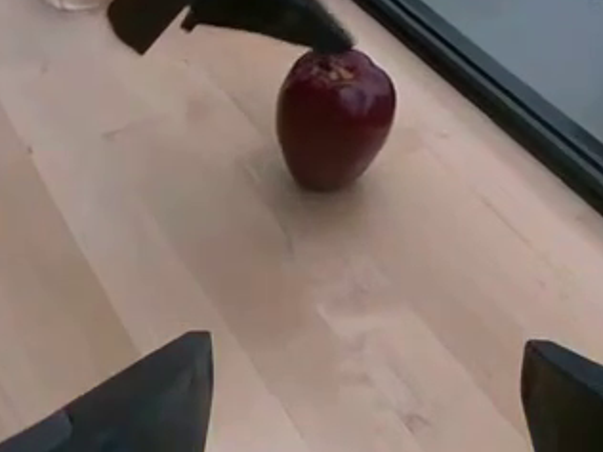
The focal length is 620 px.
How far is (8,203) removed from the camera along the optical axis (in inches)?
14.71

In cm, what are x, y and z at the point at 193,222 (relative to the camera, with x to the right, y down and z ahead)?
(-6.4, -0.2, 37.6)

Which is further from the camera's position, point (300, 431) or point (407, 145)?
point (407, 145)

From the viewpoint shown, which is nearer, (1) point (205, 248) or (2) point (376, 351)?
(2) point (376, 351)

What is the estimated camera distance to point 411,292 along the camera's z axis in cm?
35.4

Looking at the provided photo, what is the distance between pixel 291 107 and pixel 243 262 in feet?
0.30

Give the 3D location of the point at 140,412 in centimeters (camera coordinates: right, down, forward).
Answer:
(-1.9, 2.2, 7.3)

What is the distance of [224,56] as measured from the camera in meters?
0.48

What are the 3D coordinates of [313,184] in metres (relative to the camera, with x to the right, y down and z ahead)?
(0.008, -0.026, 0.389)

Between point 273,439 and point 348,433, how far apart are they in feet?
0.12

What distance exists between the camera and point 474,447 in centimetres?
29.7

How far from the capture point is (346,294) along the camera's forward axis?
1.149 ft

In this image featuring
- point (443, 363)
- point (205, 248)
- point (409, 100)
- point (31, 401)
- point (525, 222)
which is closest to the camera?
point (31, 401)

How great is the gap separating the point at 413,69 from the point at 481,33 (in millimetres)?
1759

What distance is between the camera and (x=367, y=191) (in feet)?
1.32

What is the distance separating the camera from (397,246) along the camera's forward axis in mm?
375

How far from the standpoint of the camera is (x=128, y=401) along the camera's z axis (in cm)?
7.6

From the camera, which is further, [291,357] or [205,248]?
[205,248]

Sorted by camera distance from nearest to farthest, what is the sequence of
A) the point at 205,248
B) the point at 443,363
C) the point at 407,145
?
the point at 443,363, the point at 205,248, the point at 407,145

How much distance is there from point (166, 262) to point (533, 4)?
225.5 cm

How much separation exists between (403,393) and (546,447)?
225mm

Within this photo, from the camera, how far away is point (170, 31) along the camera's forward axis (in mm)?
499

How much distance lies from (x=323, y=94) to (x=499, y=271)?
14.8 cm
